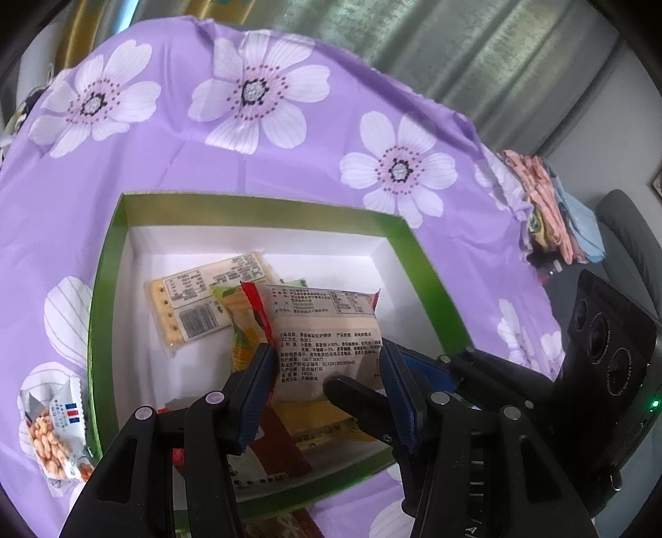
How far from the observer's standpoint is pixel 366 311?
14.5 centimetres

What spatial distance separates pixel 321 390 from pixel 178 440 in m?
0.077

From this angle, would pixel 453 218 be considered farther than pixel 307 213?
Yes

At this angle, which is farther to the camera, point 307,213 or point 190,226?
point 307,213

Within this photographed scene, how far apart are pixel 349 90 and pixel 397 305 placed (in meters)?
0.360

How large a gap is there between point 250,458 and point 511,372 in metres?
0.162

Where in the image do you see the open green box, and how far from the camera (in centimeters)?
[265,207], 19.4 centimeters

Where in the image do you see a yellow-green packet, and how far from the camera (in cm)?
(240, 323), 14.9 cm

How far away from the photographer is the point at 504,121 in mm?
794

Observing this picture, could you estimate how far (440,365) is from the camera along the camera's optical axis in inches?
5.12

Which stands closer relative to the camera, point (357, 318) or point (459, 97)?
point (357, 318)

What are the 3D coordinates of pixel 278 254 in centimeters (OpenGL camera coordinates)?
(-5.0, 2.9, -25.1)

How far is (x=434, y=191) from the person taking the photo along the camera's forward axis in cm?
46.7

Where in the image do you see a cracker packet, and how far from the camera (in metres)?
(194, 306), 0.168 metres

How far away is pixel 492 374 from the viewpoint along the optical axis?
0.405 ft

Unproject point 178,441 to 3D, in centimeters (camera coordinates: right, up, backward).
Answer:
(-5.0, -5.3, -6.2)

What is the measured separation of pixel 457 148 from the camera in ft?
1.420

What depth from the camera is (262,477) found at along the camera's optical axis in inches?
4.35

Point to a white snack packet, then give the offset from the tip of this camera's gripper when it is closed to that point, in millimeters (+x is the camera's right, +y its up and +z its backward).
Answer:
[327,327], offset (-1, 12, 1)

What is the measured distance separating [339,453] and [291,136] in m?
0.433

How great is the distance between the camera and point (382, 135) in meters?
0.401

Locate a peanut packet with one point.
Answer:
(53, 435)
